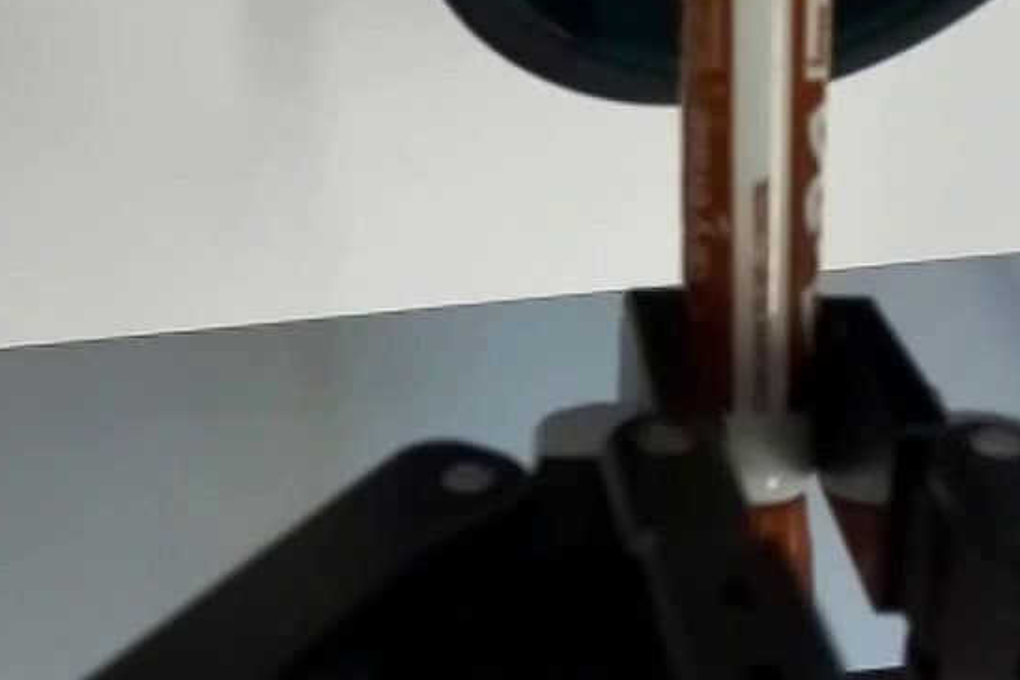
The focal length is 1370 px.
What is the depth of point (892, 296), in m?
1.254
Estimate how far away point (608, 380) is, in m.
1.180
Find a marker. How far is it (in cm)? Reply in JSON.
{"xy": [759, 103], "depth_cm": 15.2}
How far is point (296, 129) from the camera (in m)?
0.342
